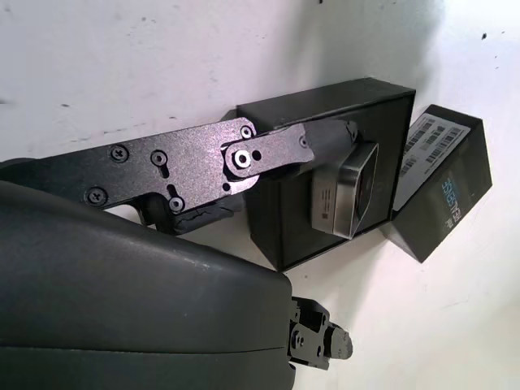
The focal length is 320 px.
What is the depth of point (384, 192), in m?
0.199
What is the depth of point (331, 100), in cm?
16.1
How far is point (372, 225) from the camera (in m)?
0.210
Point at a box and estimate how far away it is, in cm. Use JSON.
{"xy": [444, 175], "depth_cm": 22.7}
